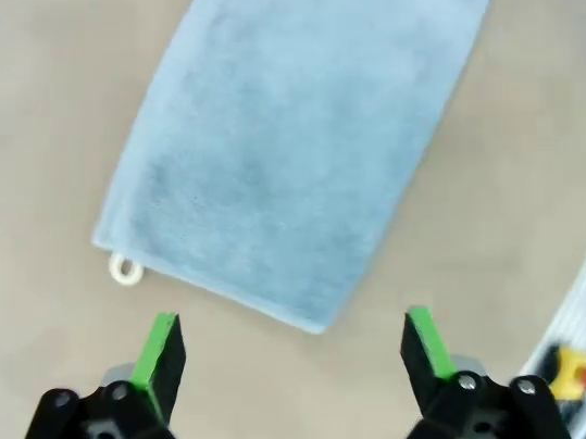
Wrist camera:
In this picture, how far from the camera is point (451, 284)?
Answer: ~30.7 cm.
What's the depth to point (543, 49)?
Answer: ~28.9 cm.
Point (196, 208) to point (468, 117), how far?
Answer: ~21.9 cm.
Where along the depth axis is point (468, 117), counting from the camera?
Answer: ~28.6 cm.
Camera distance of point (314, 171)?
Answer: ~27.2 cm.
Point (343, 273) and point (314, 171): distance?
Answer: ~7.8 cm.
